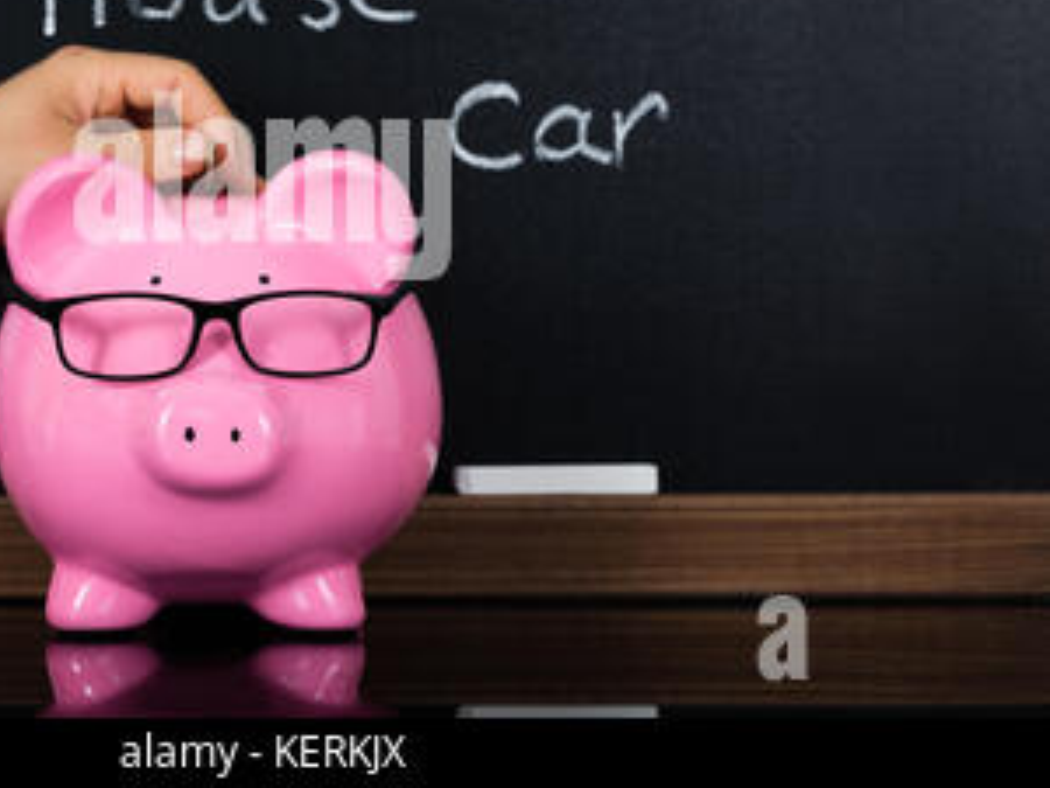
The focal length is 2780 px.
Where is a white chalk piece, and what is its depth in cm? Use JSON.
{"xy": [558, 481], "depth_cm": 117.6}
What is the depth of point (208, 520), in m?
0.97
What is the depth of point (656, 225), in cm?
118.5
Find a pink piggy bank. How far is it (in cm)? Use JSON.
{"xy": [211, 390], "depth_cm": 95.7}
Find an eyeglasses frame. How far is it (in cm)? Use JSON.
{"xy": [204, 320], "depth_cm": 96.7}
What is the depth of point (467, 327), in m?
1.18
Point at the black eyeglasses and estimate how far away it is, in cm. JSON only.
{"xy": [183, 323], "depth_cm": 97.0}
